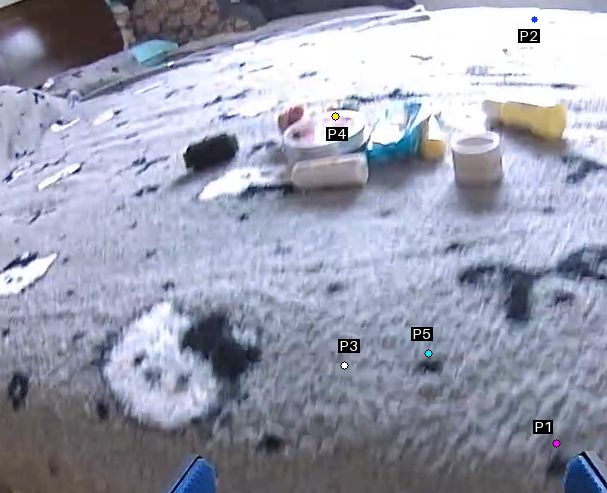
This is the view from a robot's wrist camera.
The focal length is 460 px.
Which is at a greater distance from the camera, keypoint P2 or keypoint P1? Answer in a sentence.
The farther one is keypoint P2.
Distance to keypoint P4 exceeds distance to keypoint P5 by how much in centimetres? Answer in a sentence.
My estimate is 20.6cm.
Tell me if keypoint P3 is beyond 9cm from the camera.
Yep.
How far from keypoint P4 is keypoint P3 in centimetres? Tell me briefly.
Roughly 25.4cm.
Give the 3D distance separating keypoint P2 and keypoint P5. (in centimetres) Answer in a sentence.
That's roughly 112.5cm.
